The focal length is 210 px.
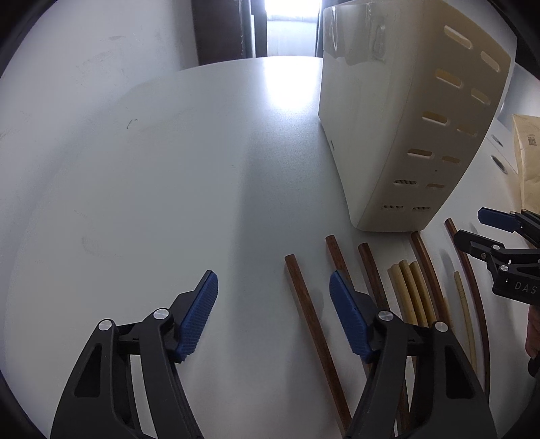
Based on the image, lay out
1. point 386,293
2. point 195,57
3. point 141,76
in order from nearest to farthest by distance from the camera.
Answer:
1. point 386,293
2. point 141,76
3. point 195,57

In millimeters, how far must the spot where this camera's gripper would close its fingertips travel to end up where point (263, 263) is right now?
11

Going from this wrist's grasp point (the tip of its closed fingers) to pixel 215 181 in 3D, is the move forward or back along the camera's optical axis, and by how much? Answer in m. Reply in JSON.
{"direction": "forward", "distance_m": 0.051}

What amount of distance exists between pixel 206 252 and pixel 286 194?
0.263 ft

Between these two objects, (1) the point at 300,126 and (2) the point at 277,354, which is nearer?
(2) the point at 277,354

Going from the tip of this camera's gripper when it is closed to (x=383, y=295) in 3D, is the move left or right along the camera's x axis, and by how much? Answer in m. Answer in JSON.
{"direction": "right", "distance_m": 0.074}

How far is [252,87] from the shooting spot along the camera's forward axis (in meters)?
0.33

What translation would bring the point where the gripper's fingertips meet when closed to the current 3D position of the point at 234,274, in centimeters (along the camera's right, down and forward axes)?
(-2.5, -0.1, 0.1)

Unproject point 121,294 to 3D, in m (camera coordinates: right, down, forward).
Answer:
(-0.113, 0.054, 0.118)

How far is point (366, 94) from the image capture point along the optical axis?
9.8 centimetres

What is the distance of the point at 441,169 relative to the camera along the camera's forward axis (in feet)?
0.29

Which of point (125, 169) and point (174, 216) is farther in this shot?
point (125, 169)

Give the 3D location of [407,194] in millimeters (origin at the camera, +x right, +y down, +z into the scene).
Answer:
(85, -18, 110)

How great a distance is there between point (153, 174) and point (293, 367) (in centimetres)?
21.5

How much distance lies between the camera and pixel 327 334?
0.354ft

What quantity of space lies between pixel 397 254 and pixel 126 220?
0.766 ft

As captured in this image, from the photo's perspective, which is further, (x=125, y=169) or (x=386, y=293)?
(x=125, y=169)

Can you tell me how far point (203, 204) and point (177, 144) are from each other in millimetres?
114

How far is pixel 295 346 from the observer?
10.5 centimetres

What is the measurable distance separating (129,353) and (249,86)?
16.35 inches

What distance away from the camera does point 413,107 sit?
0.06m

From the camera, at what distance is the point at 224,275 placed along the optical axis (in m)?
0.13

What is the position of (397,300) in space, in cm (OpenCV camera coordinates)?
(8.5, 5.3, 11.6)

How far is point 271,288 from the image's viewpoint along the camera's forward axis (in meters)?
0.13

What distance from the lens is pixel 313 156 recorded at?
20.1 centimetres

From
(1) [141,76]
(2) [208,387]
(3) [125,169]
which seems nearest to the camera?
(2) [208,387]

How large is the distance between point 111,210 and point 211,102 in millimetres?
235
